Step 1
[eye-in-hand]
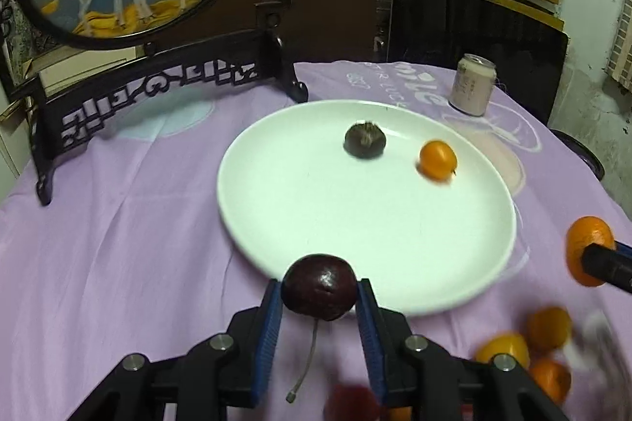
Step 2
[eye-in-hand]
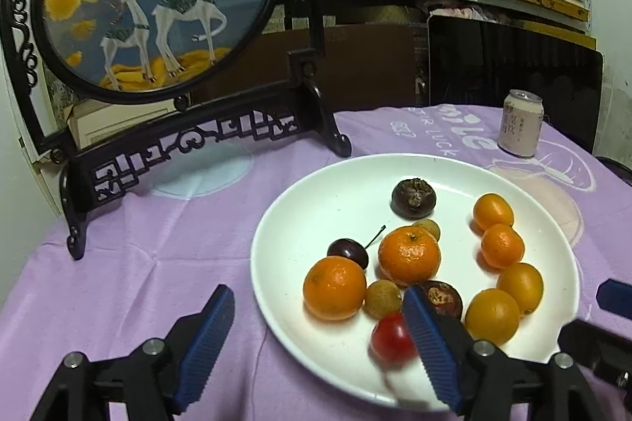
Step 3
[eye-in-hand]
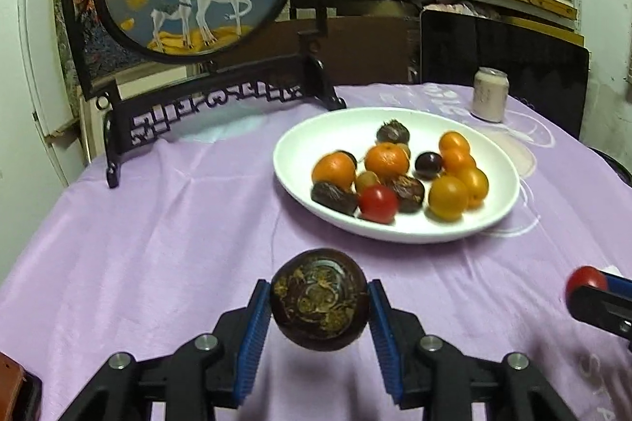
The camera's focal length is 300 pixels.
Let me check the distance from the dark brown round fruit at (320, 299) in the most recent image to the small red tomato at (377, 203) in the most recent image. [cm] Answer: 14.1
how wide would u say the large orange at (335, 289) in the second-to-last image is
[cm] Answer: 3.9
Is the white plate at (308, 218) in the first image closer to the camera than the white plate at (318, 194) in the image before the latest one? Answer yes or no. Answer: Yes
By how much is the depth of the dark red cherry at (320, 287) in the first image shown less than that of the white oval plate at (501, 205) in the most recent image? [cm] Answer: 11.8
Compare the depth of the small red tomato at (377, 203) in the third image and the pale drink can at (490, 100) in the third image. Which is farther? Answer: pale drink can
